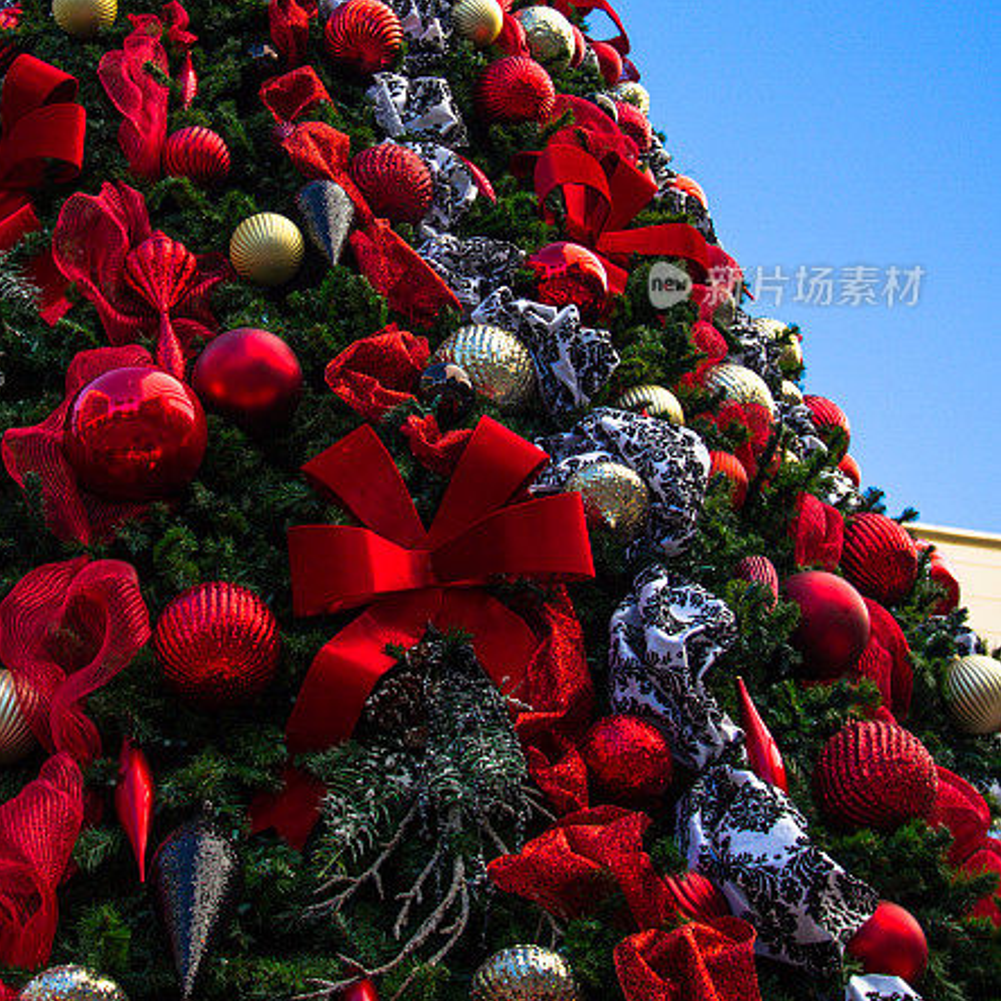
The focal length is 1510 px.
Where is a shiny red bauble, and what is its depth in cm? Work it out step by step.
Location: (136, 433)
Opposite edges: (66, 449), (206, 420)
Size in the image = sqrt((206 - 66)^2 + (449 - 420)^2) = 143 px
Physical size ≈ 16.5 cm
Depth = focal length * physical size / size in the image = 1510 * 16.5 / 143 = 174.2 cm
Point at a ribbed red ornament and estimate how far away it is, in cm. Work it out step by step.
Location: (217, 643)
Opposite edges: (183, 591), (253, 695)
Size in the image = sqrt((253 - 183)^2 + (695 - 591)^2) = 125 px
Physical size ≈ 13.3 cm
Depth = focal length * physical size / size in the image = 1510 * 13.3 / 125 = 160.7 cm
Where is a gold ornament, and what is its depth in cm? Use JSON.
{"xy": [526, 993], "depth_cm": 141.8}
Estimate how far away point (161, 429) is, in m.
1.745
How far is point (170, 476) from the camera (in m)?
1.781
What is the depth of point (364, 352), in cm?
193.7
